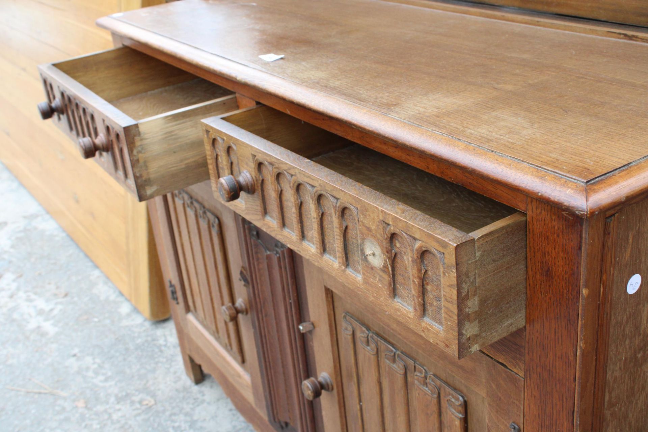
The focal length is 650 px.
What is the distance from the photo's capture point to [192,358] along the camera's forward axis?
184 centimetres

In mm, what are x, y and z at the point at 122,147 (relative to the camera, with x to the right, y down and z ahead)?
(-313, -106, 1005)

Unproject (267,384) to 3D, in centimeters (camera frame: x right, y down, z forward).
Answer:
(-12, 36, 136)

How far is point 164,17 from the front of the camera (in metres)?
1.35

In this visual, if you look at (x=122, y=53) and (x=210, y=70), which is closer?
(x=210, y=70)

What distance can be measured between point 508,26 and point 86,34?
1.37 metres

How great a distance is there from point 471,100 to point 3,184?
3.10m

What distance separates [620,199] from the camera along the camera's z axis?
525 mm

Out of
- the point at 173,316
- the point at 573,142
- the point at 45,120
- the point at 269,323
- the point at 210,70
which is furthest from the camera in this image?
the point at 45,120

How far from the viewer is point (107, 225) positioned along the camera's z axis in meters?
2.26

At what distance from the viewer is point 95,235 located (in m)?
2.40

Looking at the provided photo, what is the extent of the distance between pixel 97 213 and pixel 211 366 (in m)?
0.91

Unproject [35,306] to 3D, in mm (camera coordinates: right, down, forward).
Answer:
(-1011, 319, 2270)

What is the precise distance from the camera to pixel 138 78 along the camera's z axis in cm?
140

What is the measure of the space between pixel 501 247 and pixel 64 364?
1.73 m

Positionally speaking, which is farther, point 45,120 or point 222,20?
point 45,120

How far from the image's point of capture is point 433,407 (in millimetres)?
846

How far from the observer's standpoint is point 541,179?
55 centimetres

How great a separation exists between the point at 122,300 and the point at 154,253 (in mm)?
355

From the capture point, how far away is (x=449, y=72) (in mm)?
828

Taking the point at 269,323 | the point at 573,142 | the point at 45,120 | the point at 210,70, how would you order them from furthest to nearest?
1. the point at 45,120
2. the point at 269,323
3. the point at 210,70
4. the point at 573,142

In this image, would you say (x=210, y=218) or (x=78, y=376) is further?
(x=78, y=376)

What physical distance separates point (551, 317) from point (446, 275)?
0.13 m
